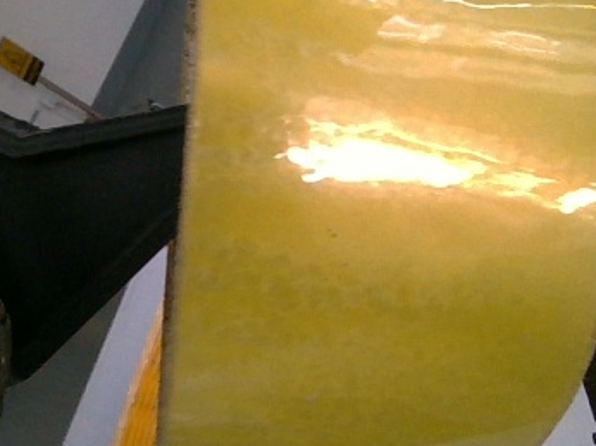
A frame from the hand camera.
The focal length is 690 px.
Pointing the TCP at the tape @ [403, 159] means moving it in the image up.
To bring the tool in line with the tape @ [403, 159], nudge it right.
